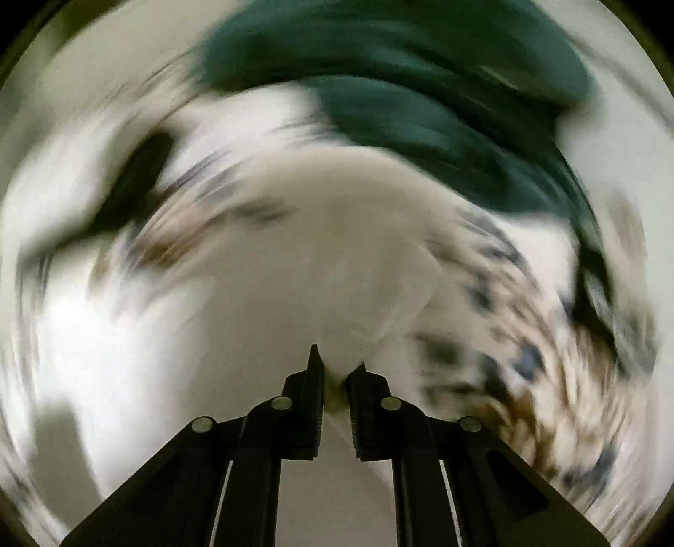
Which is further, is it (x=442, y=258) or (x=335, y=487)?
(x=442, y=258)

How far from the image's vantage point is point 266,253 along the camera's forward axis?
0.125 metres

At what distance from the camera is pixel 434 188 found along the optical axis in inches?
5.42

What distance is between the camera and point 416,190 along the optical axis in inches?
5.37

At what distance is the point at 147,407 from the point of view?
0.347ft

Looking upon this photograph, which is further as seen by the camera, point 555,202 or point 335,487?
point 555,202

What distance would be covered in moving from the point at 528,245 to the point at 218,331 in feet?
0.586

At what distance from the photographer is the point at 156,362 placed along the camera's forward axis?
4.50 inches

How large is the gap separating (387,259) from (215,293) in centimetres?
8.6

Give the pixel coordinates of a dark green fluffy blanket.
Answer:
[442, 97]

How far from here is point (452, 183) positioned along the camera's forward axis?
0.140m

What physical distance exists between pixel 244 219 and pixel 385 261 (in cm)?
7.7

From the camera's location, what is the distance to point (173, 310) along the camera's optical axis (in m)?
0.117

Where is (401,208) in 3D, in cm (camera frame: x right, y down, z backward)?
(3.5, -4.2, -13.3)

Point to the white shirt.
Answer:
[337, 286]

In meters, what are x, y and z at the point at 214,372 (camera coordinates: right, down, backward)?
(-0.057, 0.040, -0.110)

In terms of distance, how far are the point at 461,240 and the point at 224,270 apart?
0.407 feet

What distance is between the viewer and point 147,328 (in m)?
0.117
